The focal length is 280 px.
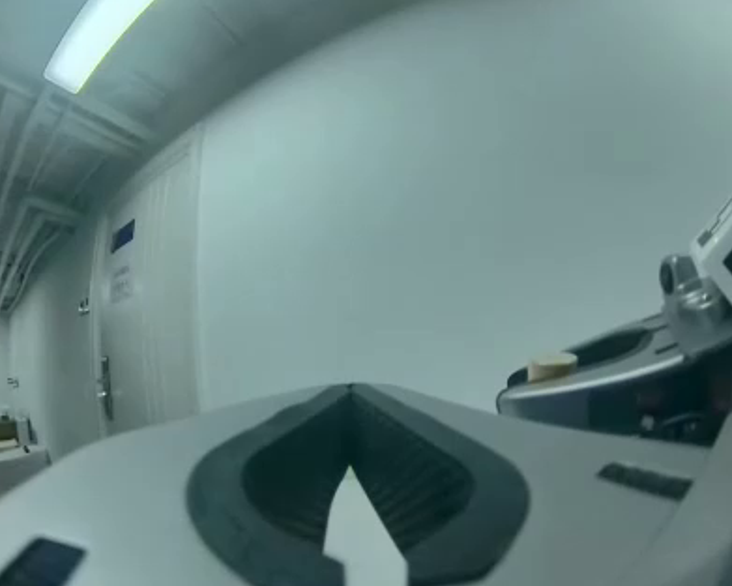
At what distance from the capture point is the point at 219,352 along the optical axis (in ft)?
2.406

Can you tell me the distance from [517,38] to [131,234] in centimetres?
155.5

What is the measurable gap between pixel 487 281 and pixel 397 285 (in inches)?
6.89

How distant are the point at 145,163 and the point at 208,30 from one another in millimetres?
675

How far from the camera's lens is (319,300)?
0.636m

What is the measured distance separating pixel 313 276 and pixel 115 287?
106.2 cm

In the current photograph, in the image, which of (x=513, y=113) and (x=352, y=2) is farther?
(x=352, y=2)

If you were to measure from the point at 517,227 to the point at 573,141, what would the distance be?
0.233 m

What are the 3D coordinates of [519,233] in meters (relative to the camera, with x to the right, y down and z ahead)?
(0.294, -0.107, 0.498)

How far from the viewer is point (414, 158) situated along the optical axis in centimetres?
57.6

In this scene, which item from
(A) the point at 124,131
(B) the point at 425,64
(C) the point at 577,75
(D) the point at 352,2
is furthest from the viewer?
(A) the point at 124,131

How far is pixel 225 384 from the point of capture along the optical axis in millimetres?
718

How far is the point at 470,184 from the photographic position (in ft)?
1.749

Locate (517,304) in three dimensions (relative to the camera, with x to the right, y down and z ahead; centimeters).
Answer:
(27.8, 2.6, 49.4)

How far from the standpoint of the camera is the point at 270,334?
26.63 inches

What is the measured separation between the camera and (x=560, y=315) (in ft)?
1.529

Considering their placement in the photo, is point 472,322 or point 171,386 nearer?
point 472,322

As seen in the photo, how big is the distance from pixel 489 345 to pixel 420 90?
0.600m

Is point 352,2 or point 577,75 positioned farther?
point 352,2

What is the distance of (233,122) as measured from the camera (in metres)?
0.802

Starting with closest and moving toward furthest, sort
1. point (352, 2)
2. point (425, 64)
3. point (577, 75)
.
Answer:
1. point (577, 75)
2. point (425, 64)
3. point (352, 2)

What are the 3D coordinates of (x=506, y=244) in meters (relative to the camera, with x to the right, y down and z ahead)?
(0.269, -0.087, 0.506)

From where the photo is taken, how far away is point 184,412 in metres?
0.772
